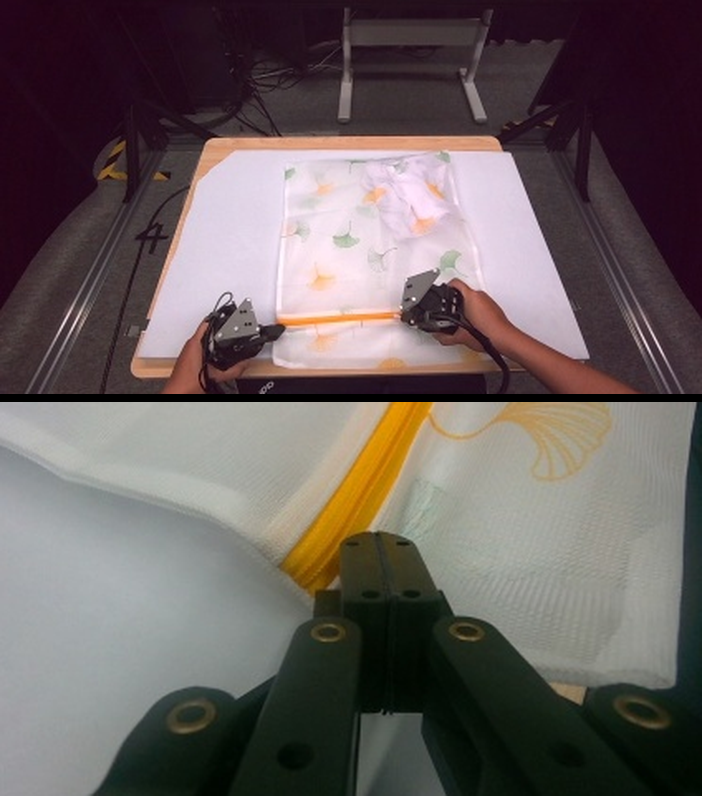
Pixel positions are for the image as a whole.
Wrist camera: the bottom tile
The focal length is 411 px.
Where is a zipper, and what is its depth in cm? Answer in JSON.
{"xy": [378, 472], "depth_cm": 11.6}
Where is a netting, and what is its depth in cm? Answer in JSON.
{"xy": [533, 544], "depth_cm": 10.6}
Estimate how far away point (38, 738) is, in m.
0.097
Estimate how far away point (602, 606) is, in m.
0.100
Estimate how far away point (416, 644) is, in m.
0.080
